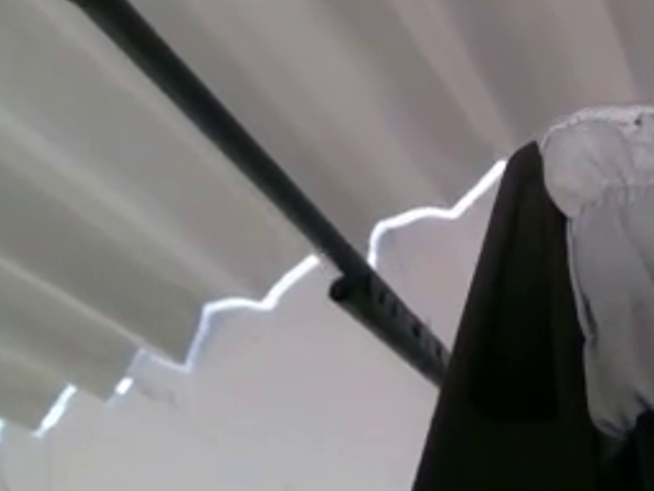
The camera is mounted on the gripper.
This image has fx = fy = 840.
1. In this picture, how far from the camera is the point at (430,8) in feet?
Maybe 4.1 feet.
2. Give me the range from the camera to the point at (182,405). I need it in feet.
The depth is 5.6 feet.
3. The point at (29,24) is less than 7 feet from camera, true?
Yes
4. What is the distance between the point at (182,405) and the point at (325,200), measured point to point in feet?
About 1.6 feet apart.
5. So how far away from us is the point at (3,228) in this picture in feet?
The depth is 4.7 feet.
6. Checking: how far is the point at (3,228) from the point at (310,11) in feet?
approx 2.0 feet
